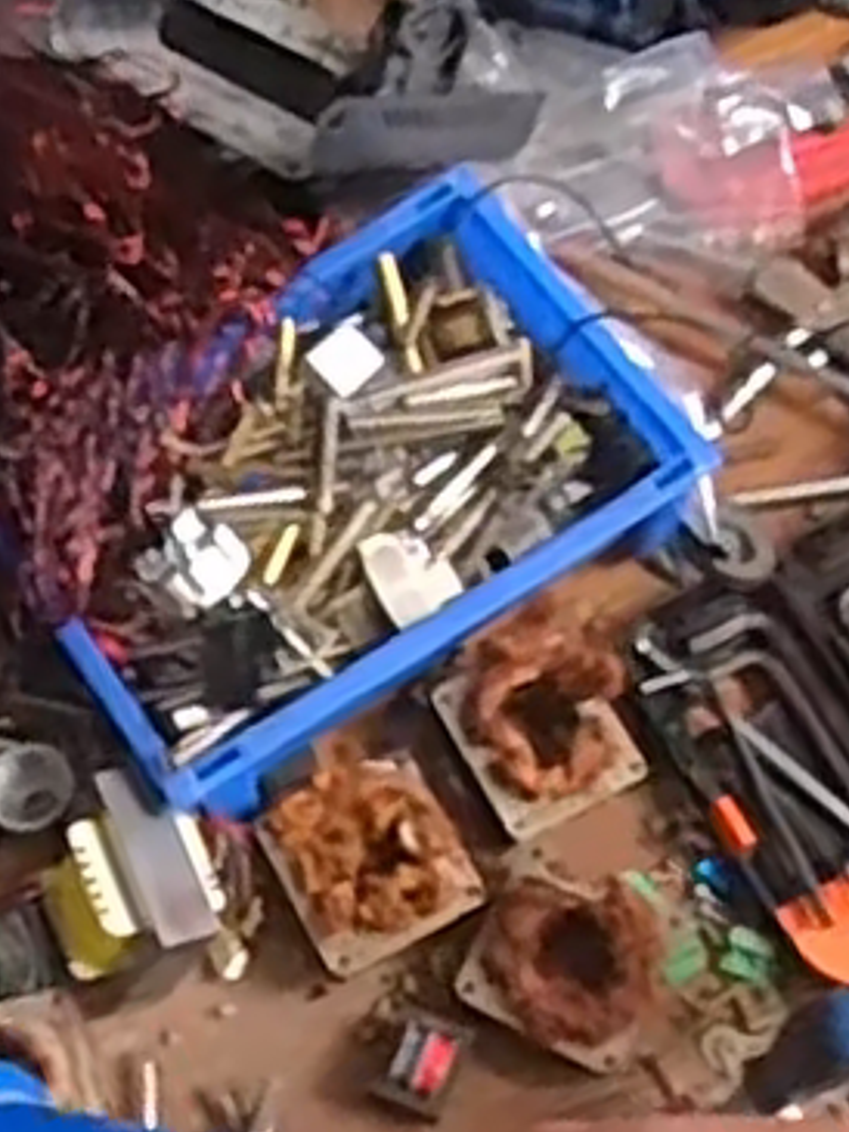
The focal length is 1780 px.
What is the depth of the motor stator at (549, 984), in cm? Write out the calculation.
Opposite edges: (483, 912), (663, 1002)
True span ~ 9.2 cm
Span in pixels = sqrt((663 - 483)**2 + (1002 - 912)**2) = 201 px
Distance from the camera = focal length * true span / span in pixels = 1780 * 9.2 / 201 = 81.5 cm
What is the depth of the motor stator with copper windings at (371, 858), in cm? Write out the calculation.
Opposite edges: (321, 745), (425, 940)
True span ~ 10.1 cm
Span in pixels = sqrt((425 - 321)**2 + (940 - 745)**2) = 221 px
Distance from the camera = focal length * true span / span in pixels = 1780 * 10.1 / 221 = 81.3 cm
